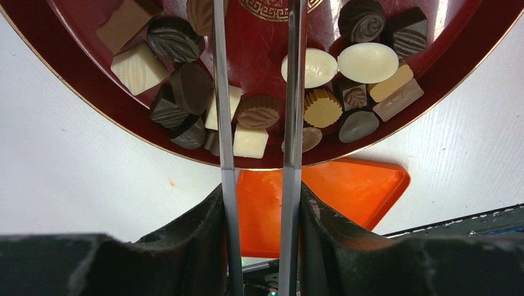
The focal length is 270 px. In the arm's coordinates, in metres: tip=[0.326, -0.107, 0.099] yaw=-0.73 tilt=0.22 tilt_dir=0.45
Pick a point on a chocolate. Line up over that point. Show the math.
Chocolate: pixel (175, 42)
Going straight down, the gripper lands at: (255, 115)
Offset right in the picture ≈ -0.047 m
Offset up in the picture ≈ 0.056 m
Picture right, in the arm's axes = (cos(yaw), sin(yaw)) = (cos(-0.73), sin(-0.73)) = (0.745, -0.667)
Picture up, in the arm's axes = (-sin(yaw), cos(yaw)) = (0.667, 0.745)
Move = offset right × picture right + offset up × picture up = -0.047 × (0.745, -0.667) + 0.056 × (0.667, 0.745) = (0.002, 0.073) m
Goal = tip + move = (0.326, -0.107) + (0.002, 0.073) = (0.328, -0.034) m
Distance to move = √(0.002² + 0.073²) = 0.073 m
Lined up already (within 0.02 m)? 0.073 ≥ 0.02, so no
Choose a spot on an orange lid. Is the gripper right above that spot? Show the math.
Orange lid: pixel (359, 185)
Going straight down, the gripper lands at: (255, 115)
Offset right in the picture ≈ 0.112 m
Offset up in the picture ≈ -0.107 m
Picture right, in the arm's axes = (cos(yaw), sin(yaw)) = (cos(-0.73), sin(-0.73)) = (0.745, -0.667)
Picture up, in the arm's axes = (-sin(yaw), cos(yaw)) = (0.667, 0.745)
Move = offset right × picture right + offset up × picture up = 0.112 × (0.745, -0.667) + (-0.107) × (0.667, 0.745) = (0.012, -0.154) m
Goal = tip + move = (0.326, -0.107) + (0.012, -0.154) = (0.338, -0.261) m
Distance to move = √(0.012² + (-0.154)²) = 0.154 m
Lined up (within 0.02 m)? 0.154 ≥ 0.02, so no
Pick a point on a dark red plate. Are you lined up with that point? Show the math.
Dark red plate: pixel (470, 24)
Going straight down, the gripper lands at: (255, 115)
Offset right in the picture ≈ 0.153 m
Offset up in the picture ≈ 0.058 m
Picture right, in the arm's axes = (cos(yaw), sin(yaw)) = (cos(-0.73), sin(-0.73)) = (0.745, -0.667)
Picture up, in the arm's axes = (-sin(yaw), cos(yaw)) = (0.667, 0.745)
Move = offset right × picture right + offset up × picture up = 0.153 × (0.745, -0.667) + 0.058 × (0.667, 0.745) = (0.153, -0.059) m
Goal = tip + move = (0.326, -0.107) + (0.153, -0.059) = (0.479, -0.166) m
Distance to move = √(0.153² + (-0.059)²) = 0.164 m
Lined up (within 0.02 m)? 0.164 ≥ 0.02, so no
